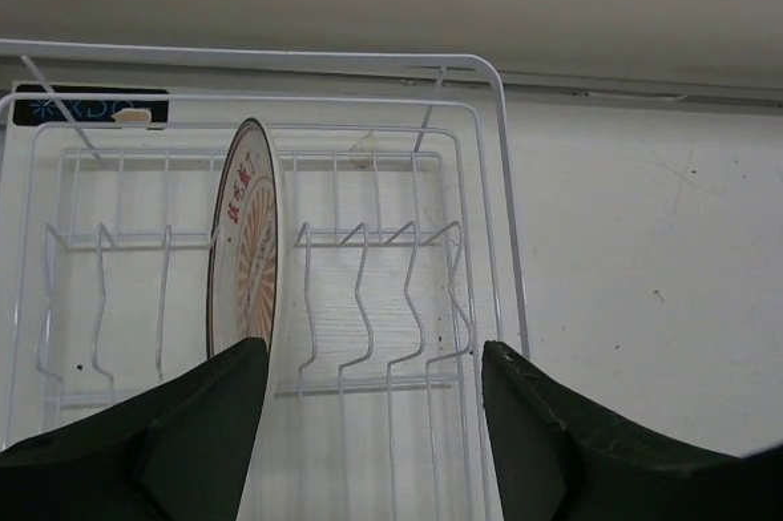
[request] Sideways distance, fingertips to the dish rack near (368, 508), in cm?
[reply] left 1.0
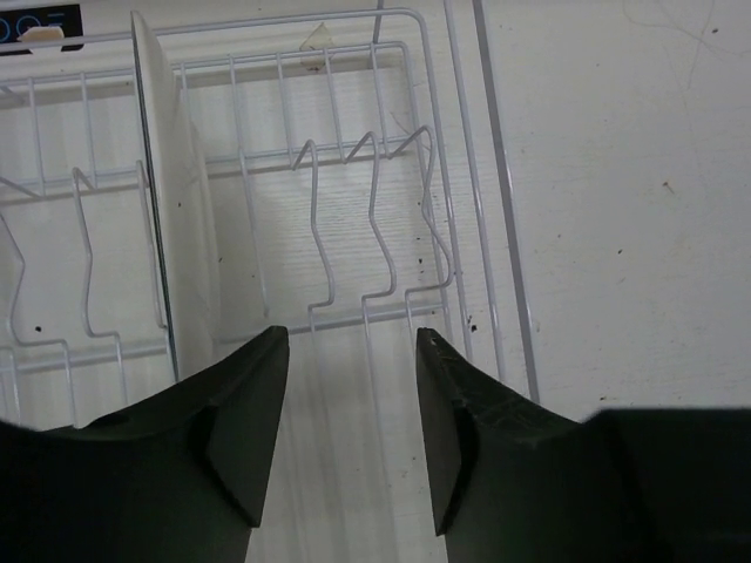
[request] Sideways distance, fingertips to the white plate near (176, 164), in cm?
[reply] left 5.4
